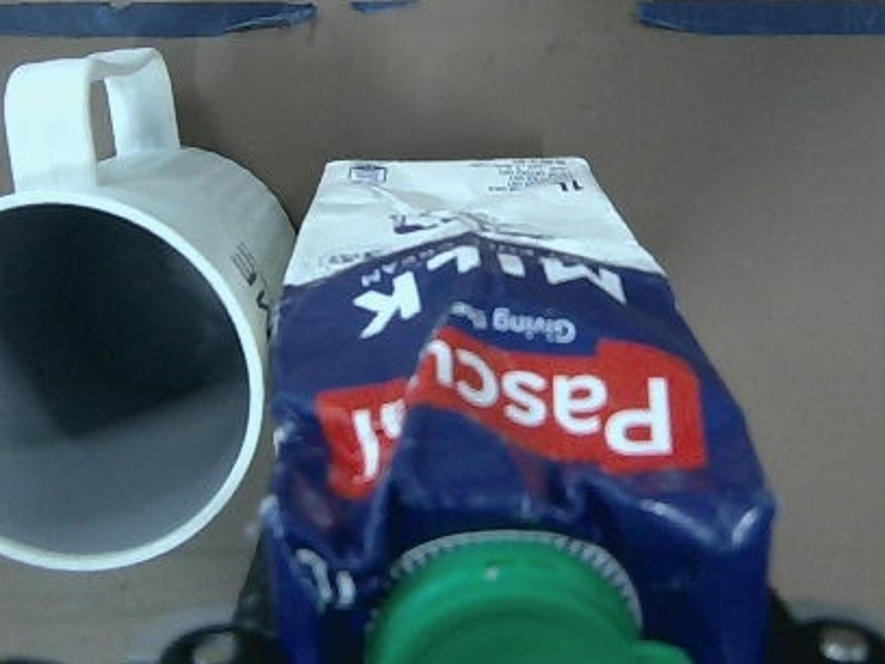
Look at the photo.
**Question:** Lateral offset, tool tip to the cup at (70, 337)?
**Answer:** Maybe 112 mm left.

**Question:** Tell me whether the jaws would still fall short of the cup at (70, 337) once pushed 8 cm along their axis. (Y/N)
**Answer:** Y.

